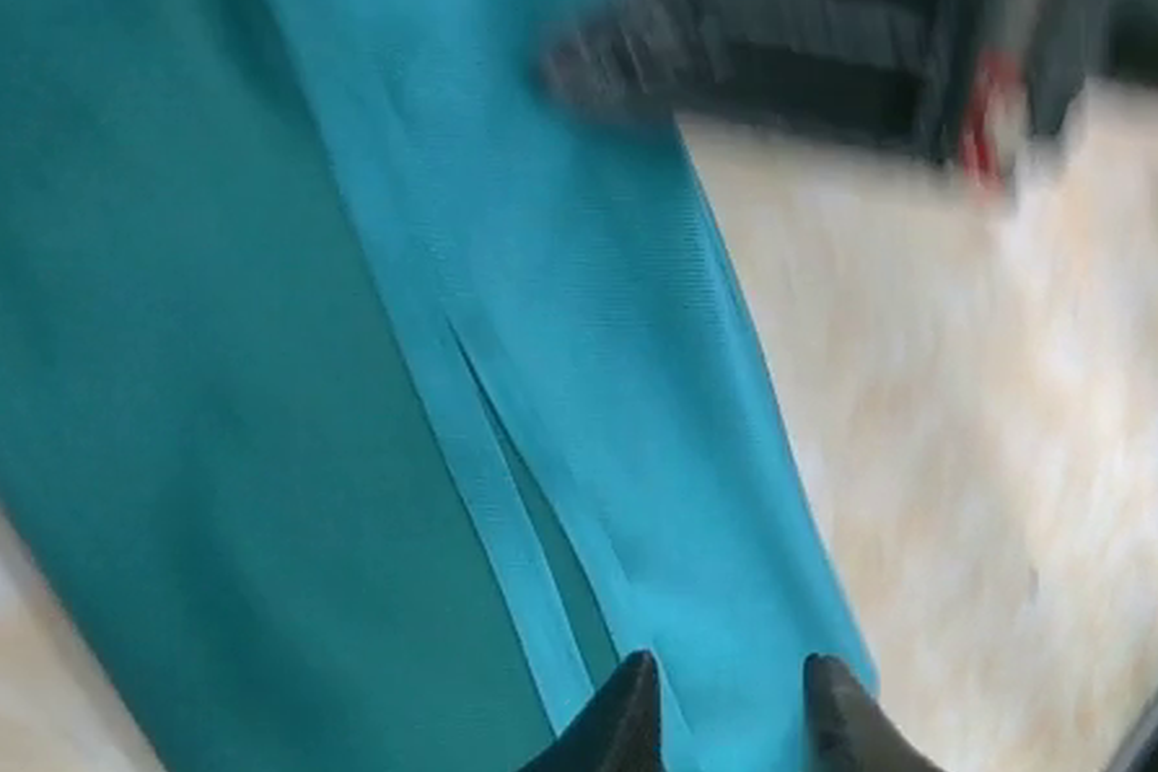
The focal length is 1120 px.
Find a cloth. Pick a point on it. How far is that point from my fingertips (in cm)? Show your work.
Where the fingertips would meet: pixel (733, 684), depth: about 14.9 cm
Cloth: pixel (322, 356), depth: about 20.9 cm
Forward = object depth - fingertip depth = 20.9 - 14.9 = 6.0 cm
Right of the fingertips: about -7.7 cm
Down from the fingertips: about -5.3 cm
Total distance = sqrt(forward^2 + right^2 + down^2) = sqrt(6.0^2 + (-7.7)^2 + (-5.3)^2) = 11.1 cm
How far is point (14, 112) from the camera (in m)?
0.175
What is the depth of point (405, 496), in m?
0.220
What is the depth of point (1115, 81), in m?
0.220
